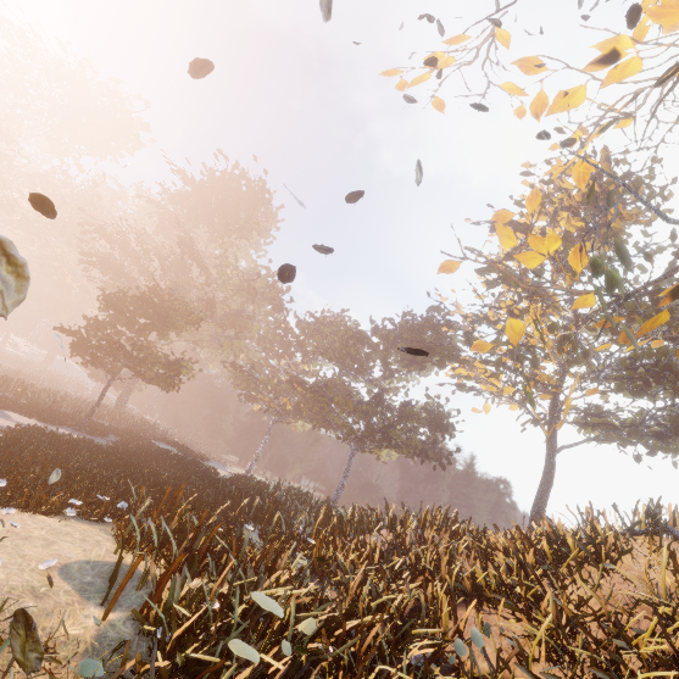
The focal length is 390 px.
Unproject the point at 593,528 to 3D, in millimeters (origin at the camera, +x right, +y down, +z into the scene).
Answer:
(5984, 4444, 9112)

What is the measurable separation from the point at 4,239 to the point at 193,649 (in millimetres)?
5790

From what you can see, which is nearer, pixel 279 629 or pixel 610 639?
pixel 279 629

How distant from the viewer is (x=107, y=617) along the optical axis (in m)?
5.32

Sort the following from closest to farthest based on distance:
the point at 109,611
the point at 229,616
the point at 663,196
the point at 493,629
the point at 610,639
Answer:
the point at 109,611 < the point at 229,616 < the point at 610,639 < the point at 493,629 < the point at 663,196

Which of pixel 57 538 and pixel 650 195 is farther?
pixel 650 195

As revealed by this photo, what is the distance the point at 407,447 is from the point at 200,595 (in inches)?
1115

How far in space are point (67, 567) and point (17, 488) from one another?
327cm

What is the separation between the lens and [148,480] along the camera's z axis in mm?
13228

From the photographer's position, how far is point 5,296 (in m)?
1.69

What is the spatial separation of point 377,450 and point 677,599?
32961 mm

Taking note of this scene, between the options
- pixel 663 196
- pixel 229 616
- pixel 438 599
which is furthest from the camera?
pixel 663 196

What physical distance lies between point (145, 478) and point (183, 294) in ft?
76.8

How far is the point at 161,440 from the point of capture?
3211 centimetres

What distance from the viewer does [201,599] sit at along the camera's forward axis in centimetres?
612

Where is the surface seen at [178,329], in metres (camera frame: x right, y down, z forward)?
(-9.84, -0.62, 24.15)

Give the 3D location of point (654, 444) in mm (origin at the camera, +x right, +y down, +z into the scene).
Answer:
(21751, 7222, 26558)

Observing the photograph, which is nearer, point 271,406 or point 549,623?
point 549,623

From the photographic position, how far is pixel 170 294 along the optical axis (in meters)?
24.3

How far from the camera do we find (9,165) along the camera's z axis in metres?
39.3

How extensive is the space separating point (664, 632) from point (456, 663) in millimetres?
3400

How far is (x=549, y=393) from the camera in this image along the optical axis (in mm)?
27401

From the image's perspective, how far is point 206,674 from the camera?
4615 millimetres
